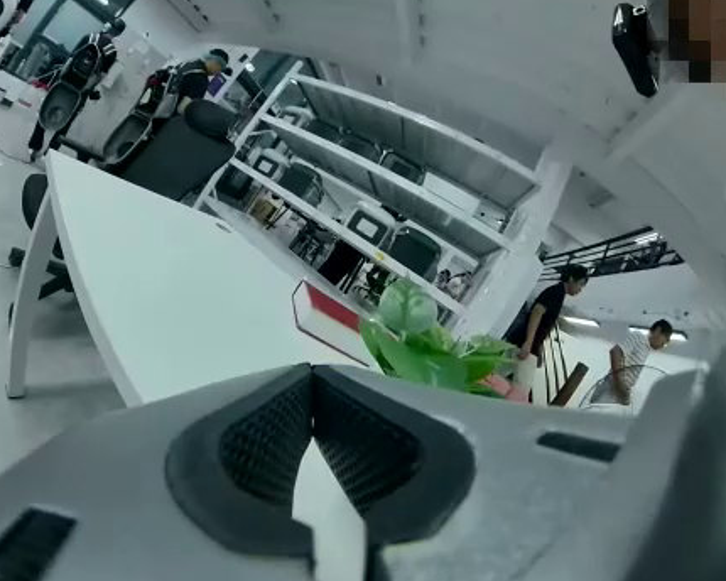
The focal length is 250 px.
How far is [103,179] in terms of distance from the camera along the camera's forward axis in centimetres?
31.1

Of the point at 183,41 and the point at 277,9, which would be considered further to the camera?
the point at 183,41

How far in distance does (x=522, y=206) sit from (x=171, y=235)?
79.87 inches

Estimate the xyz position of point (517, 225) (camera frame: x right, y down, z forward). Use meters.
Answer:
(1.088, -0.407, 1.665)

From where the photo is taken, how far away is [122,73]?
1586mm

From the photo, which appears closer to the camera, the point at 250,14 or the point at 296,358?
the point at 296,358

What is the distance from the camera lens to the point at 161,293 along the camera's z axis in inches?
9.39

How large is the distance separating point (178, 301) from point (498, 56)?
252.8 centimetres

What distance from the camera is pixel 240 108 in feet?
13.726

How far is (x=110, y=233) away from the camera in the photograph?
0.753ft

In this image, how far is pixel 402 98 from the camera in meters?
5.031

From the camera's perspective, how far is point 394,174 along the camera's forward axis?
1.353 meters

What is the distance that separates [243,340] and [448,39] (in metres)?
2.565

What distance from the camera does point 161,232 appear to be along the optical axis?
0.351 m

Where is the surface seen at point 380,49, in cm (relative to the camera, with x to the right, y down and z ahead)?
(30.3, -232.9, 186.4)

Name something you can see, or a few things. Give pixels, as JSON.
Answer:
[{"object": "plant", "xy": [428, 328]}]

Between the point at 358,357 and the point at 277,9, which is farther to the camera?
the point at 277,9

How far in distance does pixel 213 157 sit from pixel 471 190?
1.778 m
